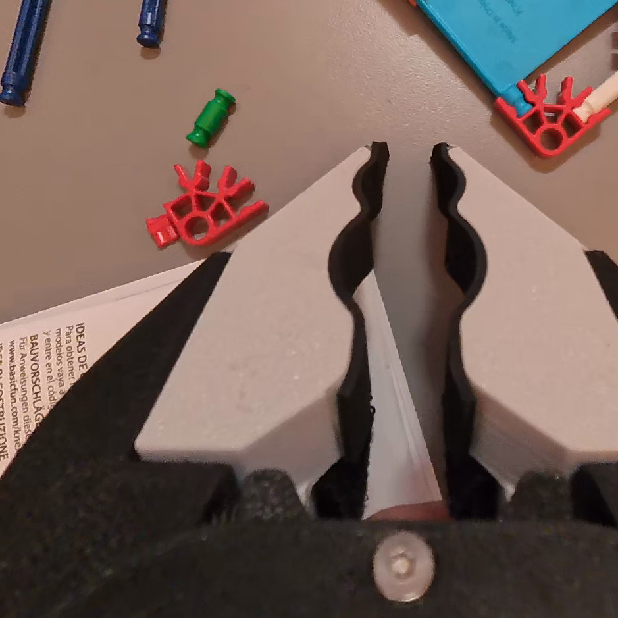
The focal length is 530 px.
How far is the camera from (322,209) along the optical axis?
104 millimetres

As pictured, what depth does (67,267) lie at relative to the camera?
165mm

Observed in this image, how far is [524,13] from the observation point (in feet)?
0.434

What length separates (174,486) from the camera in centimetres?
6.9

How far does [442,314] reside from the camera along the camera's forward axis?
0.481 feet

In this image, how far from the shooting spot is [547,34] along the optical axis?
132 millimetres

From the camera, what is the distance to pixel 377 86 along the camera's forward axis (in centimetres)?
14.7

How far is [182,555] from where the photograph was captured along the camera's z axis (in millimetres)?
59
